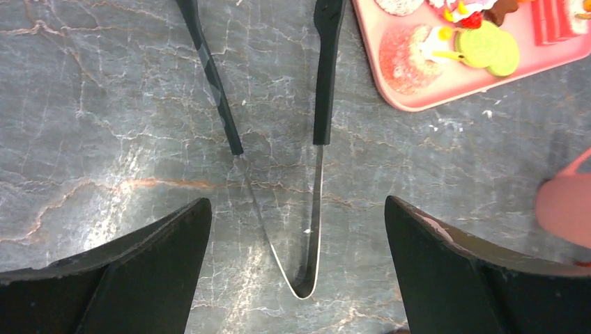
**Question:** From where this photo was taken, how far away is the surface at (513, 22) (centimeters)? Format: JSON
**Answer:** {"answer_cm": 30.9}

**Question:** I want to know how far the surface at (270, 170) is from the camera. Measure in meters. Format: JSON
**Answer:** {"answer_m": 0.222}

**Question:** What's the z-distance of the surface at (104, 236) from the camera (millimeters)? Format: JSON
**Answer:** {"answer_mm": 185}

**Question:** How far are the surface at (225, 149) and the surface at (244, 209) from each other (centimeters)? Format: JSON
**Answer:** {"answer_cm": 4.5}

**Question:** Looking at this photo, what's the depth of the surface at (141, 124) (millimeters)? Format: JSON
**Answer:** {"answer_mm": 192}

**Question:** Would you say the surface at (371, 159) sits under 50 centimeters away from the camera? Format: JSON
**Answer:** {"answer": true}

